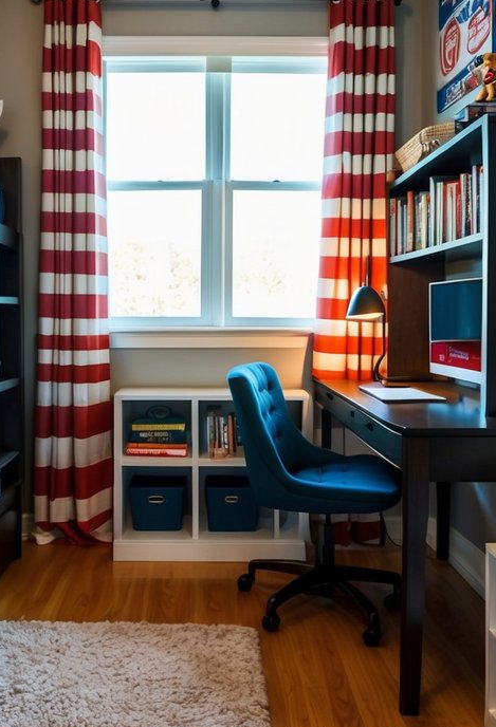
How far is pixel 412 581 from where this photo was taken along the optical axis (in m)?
1.67

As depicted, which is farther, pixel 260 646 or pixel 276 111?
pixel 276 111

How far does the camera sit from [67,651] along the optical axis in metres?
1.91

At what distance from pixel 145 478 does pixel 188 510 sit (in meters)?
0.28

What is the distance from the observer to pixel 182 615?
2175 mm

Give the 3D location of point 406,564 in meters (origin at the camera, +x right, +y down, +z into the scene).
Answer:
(0.43, 0.54, 1.67)

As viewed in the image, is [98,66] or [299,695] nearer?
[299,695]

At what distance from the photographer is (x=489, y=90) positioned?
1854mm

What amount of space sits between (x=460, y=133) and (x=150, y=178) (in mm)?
1562

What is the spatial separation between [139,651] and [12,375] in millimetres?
1292

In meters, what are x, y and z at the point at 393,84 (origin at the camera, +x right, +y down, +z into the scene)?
(0.69, -1.33, 2.62)

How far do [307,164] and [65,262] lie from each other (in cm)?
130

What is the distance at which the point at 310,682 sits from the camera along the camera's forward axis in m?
1.82

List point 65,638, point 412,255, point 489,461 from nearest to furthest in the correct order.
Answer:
1. point 489,461
2. point 65,638
3. point 412,255

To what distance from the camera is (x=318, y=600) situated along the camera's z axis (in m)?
2.30

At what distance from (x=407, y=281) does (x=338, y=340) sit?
408mm

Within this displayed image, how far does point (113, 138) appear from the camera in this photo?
9.13 feet

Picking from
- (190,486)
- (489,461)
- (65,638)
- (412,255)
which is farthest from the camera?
(190,486)

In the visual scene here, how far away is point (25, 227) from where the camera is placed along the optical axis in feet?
8.84

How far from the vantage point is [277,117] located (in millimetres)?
2805

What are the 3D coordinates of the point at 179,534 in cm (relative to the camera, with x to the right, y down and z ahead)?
(-32, 76, 270)

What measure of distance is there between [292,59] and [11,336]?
191 cm

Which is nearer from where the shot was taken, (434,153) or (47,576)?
(434,153)
